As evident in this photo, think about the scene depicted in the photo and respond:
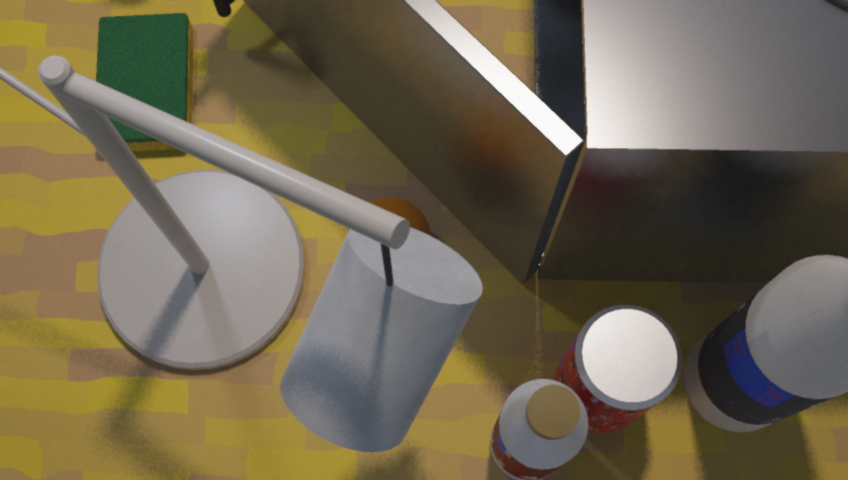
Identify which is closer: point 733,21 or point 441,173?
point 733,21

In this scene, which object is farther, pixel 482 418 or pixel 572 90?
pixel 572 90

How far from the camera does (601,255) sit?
0.699m

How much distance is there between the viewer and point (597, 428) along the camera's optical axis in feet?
2.290

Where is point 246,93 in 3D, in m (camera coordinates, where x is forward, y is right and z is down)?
(0.809, -0.143, -0.118)

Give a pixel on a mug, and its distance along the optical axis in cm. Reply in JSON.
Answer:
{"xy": [378, 340], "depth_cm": 46.6}

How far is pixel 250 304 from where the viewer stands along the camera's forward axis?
0.740m

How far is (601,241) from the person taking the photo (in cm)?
67.0

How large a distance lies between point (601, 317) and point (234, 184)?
1.006 ft

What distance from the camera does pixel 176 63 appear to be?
79.0 centimetres

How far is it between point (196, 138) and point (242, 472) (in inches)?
14.34

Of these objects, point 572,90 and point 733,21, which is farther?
point 572,90

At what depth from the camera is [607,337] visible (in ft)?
2.040

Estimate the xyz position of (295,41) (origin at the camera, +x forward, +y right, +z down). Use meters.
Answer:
(0.788, -0.101, -0.155)

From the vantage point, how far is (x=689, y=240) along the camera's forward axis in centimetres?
66.4

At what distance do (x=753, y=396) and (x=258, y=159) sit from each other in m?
0.371

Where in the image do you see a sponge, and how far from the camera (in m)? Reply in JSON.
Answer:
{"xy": [148, 67], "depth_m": 0.789}

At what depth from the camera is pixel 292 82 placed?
31.96 inches

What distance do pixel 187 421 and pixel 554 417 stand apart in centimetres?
29.3
